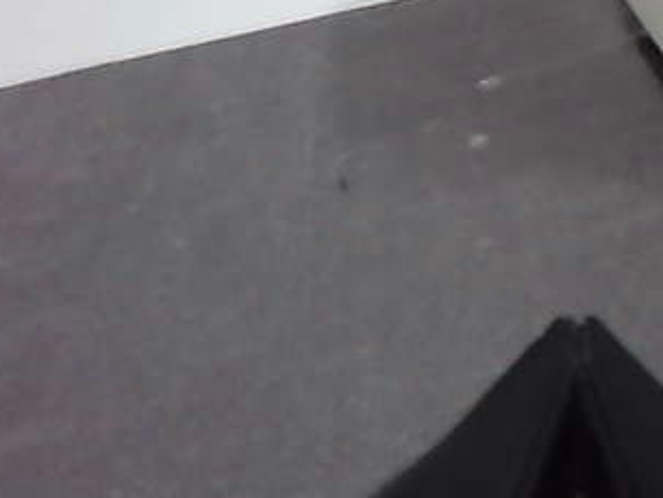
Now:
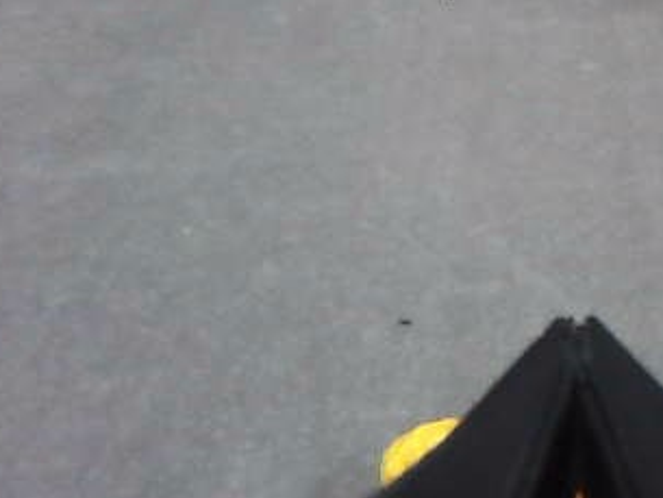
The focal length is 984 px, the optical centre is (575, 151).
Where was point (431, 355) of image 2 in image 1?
out of view
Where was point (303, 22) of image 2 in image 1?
[203, 242]
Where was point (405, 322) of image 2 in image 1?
out of view
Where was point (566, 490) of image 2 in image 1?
on the gripper
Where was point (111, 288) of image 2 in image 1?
out of view
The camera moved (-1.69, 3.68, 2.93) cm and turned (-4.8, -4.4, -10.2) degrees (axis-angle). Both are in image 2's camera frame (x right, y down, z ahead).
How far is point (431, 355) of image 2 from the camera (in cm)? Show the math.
Match in image 1: out of view, so can't triangulate
Depth by eye ≈ 29.3 cm
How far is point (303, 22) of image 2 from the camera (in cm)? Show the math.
Match in image 1: (203, 242)
Lens distortion: small
Corrected for the turn = (203, 242) rotated by (4.8, 4.4, 10.2) degrees = (285, 100)
Parallax in y = 100 - 22 = 78 px
Pixels from centre = 100 - 151 = -51 px
Depth = (focal length * move down - pixels from centre * move ahead) / parallax = (984 * 3.68 - (-51) * 2.93) / 78 = (3621.12 - (-149.43)) / 78 = 3770.55 / 78 = 48.3 cm
